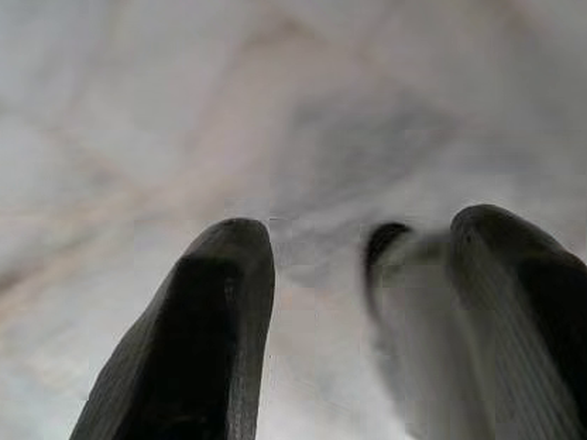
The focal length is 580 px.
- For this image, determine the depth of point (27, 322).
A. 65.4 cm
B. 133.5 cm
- A
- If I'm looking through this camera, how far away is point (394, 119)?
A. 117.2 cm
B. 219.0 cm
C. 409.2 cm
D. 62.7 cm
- D
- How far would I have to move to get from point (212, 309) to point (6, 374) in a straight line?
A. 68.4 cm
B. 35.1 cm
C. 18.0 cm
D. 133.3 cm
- A
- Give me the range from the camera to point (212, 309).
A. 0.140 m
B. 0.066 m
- B
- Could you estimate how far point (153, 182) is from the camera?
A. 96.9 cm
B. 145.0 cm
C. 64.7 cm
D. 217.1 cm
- C
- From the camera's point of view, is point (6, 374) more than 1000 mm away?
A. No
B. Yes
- A
